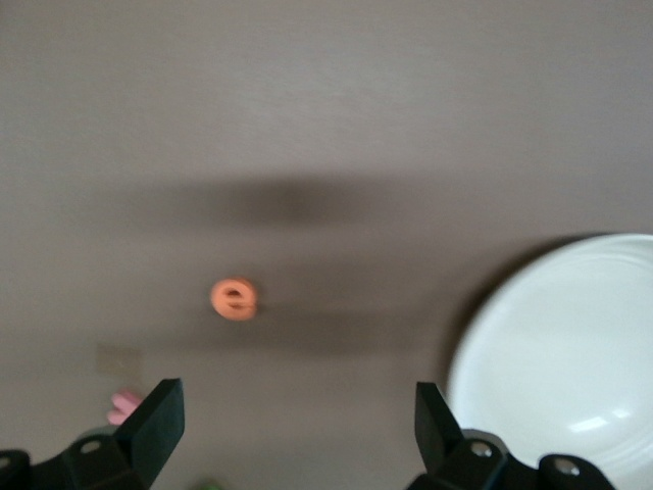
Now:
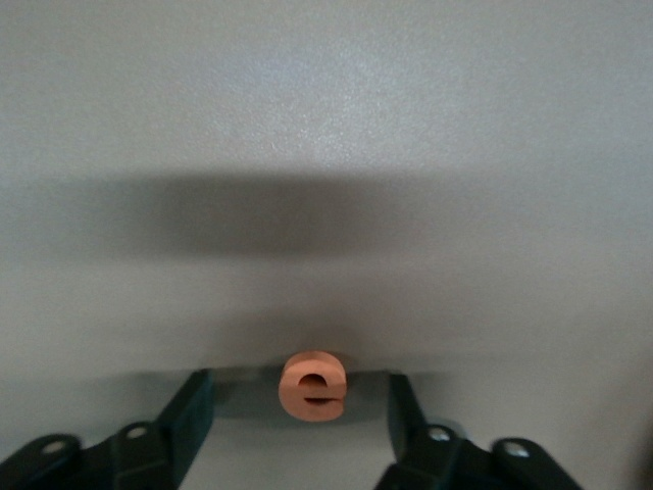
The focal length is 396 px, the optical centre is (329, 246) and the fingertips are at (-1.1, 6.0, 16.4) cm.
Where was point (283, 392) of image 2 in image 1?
[215, 301]
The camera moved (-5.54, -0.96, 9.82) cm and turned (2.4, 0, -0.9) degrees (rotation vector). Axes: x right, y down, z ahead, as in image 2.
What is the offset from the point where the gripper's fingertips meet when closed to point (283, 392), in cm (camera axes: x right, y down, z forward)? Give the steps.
In image 1: (215, 301)
Lens distortion: small
With the camera's turn undone = (215, 301) rotated by (-2.4, 0, 0.9) degrees = (213, 316)
Shift in y = 316 - 392 = -76 px
Pixels from centre = 316 - 246 = 70 px
Depth = (focal length × move down - pixels from centre × move ahead) / shift = (396 × (-0.96) - 70 × 9.82) / (-76) = (-380.16 - 687.4) / (-76) = -1067.56 / (-76) = 14.0 cm
Right of the camera = (x - centre x) × depth / focal length = (283 - 329) × 14.0 / 396 = -1.6 cm
Down from the camera = (y - centre y) × depth / focal length = (392 - 246) × 14.0 / 396 = 5.2 cm
Offset = (right, down, depth) - fingertips = (-1.6, 5.2, 14.0) - (-1.1, 6.0, 16.4) = (-0.5, -0.8, -2.4) cm
Between the fingers? maybe
